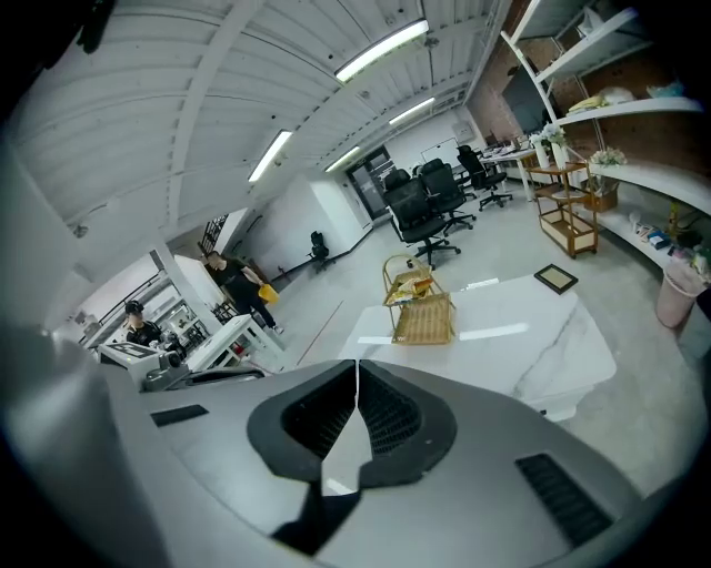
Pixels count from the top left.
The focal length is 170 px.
(1) Tell me how far into the scene point column 281, row 236 sits, measured from the camera.
Solution: 5.33 meters
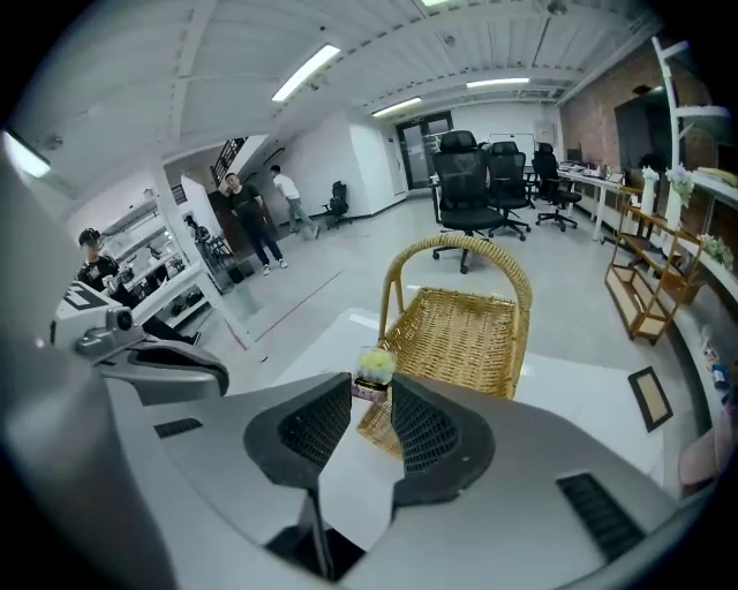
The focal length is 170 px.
(2) Tell me how far into the scene point column 232, row 267 sits, measured from the camera.
Solution: 2.65 meters
